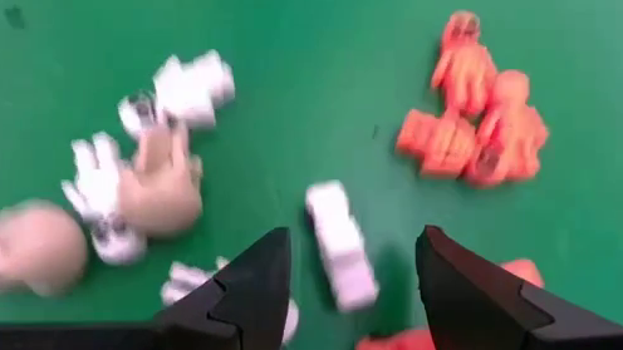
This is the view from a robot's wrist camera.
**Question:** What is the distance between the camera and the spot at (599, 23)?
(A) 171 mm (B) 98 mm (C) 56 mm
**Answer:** (A) 171 mm

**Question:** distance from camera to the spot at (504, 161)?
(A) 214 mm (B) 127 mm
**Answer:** (B) 127 mm

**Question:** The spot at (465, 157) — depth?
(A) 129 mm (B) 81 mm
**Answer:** (A) 129 mm

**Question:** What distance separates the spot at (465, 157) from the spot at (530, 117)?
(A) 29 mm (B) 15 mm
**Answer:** (A) 29 mm

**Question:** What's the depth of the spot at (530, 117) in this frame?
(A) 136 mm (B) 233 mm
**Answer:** (A) 136 mm

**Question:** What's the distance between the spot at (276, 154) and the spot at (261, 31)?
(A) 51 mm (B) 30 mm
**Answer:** (A) 51 mm

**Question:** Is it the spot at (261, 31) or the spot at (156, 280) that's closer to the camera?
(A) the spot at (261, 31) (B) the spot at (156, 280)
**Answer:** (B) the spot at (156, 280)

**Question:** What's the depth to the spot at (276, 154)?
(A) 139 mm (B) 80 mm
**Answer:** (A) 139 mm

